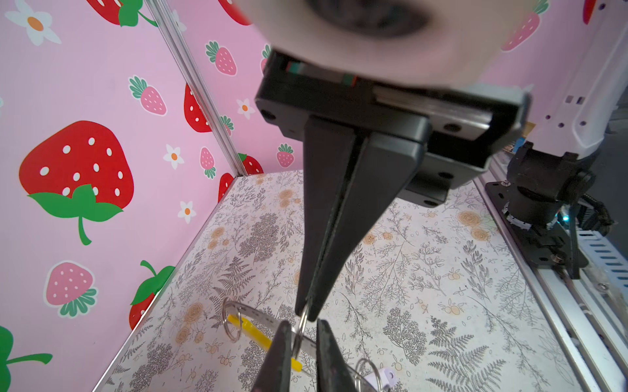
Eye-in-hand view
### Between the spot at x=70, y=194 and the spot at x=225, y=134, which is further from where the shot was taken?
spot at x=225, y=134

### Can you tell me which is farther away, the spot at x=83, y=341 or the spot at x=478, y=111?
spot at x=83, y=341

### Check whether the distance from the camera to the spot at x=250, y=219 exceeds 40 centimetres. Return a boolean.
true

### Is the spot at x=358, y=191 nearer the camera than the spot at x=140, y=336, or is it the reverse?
spot at x=358, y=191

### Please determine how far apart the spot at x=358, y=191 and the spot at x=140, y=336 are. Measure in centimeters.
57.5

